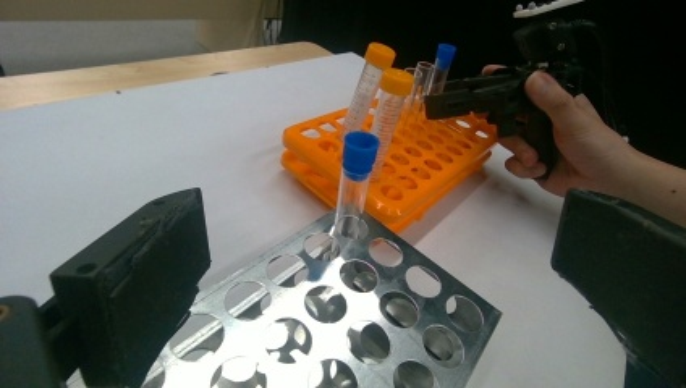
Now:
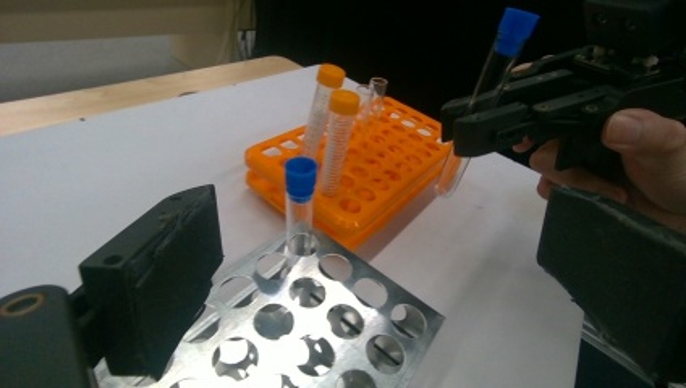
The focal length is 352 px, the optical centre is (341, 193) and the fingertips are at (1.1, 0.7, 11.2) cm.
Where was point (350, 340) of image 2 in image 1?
[405, 329]
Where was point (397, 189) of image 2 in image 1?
[438, 179]
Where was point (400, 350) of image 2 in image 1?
[457, 343]
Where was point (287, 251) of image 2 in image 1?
[335, 232]
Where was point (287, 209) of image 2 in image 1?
[340, 187]
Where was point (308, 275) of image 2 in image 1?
[358, 258]
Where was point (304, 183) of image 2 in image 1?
[364, 159]
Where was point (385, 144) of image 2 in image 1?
[425, 134]
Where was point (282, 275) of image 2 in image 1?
[329, 257]
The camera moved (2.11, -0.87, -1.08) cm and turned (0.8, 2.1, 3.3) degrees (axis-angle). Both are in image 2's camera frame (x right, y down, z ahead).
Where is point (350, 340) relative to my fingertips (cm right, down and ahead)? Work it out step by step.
Same point in image 1: (405, 329)
Lens distortion: small
Without the rotation = (405, 329) rotated by (-0.8, -2.1, -3.3) degrees = (400, 330)
Parallax in x = 400 - 350 = 50 px
Pixels from centre = 400 - 341 = 59 px
Depth = (focal length * move right - pixels from centre * move ahead) / parallax = (352 * 2.11 - 59 * (-1.08)) / 50 = (742.72 - (-63.72)) / 50 = 806.44 / 50 = 16.1 cm
Right of the camera = (x - centre x) * depth / focal length = (350 - 341) * 16.1 / 352 = 0.4 cm
Down from the camera = (y - centre y) * depth / focal length = (340 - 193) * 16.1 / 352 = 6.7 cm
From the fingertips = (right, down, depth) - fingertips = (0.4, 6.7, 16.1) - (1.1, 0.7, 11.2) = (-0.7, 6.0, 4.9) cm
Between the fingers? no
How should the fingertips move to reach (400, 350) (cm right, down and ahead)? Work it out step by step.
Same point in image 1: (457, 343)
Lens distortion: small
Without the rotation = (457, 343) rotated by (-0.8, -2.1, -3.3) degrees = (452, 340)
Parallax in x = 452 - 400 = 52 px
Pixels from centre = 452 - 341 = 111 px
Depth = (focal length * move right - pixels from centre * move ahead) / parallax = (352 * 2.11 - 111 * (-1.08)) / 52 = (742.72 - (-119.88)) / 52 = 862.6 / 52 = 16.6 cm
Right of the camera = (x - centre x) * depth / focal length = (400 - 341) * 16.6 / 352 = 2.8 cm
Down from the camera = (y - centre y) * depth / focal length = (350 - 193) * 16.6 / 352 = 7.4 cm
From the fingertips = (right, down, depth) - fingertips = (2.8, 7.4, 16.6) - (1.1, 0.7, 11.2) = (1.7, 6.7, 5.4) cm
Between the fingers? no
